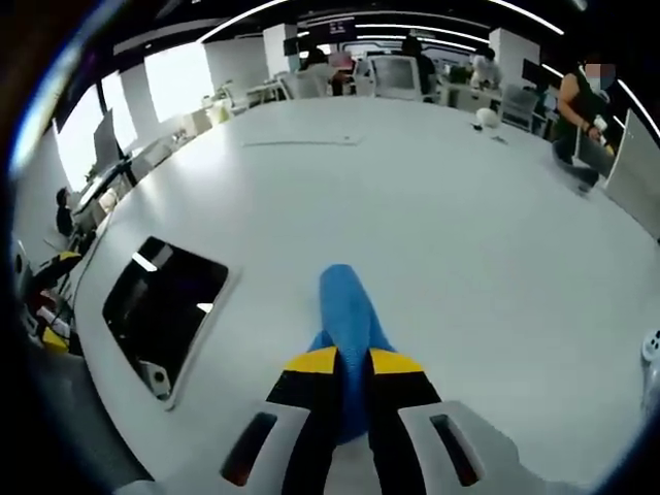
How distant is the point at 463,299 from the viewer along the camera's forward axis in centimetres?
16.4

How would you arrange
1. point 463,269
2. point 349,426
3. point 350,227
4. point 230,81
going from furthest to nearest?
point 230,81, point 350,227, point 463,269, point 349,426

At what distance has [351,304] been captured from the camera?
121 millimetres

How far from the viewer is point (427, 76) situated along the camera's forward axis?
1352 millimetres

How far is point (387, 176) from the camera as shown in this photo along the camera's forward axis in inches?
11.53

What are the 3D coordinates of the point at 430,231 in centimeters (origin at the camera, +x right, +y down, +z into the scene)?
(9.2, -2.2, 21.8)

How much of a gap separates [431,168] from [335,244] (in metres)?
0.214

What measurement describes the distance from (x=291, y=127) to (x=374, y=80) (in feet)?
5.122

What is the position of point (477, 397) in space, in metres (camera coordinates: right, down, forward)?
(0.098, 0.106, 0.110)

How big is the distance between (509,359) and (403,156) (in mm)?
332

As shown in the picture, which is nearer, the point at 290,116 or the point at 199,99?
the point at 290,116

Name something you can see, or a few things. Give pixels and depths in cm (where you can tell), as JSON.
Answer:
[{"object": "blue cloth", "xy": [344, 315], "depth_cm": 11.7}, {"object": "thin strip", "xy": [301, 142], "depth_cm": 41.0}, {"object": "mirror", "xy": [162, 304]}]

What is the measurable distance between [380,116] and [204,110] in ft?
14.989

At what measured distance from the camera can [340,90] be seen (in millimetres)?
1678

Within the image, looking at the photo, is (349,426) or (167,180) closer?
(349,426)

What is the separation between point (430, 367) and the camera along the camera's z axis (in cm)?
13.3

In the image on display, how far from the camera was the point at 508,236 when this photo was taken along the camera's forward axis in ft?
0.677

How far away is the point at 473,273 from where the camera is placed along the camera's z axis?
7.09 inches
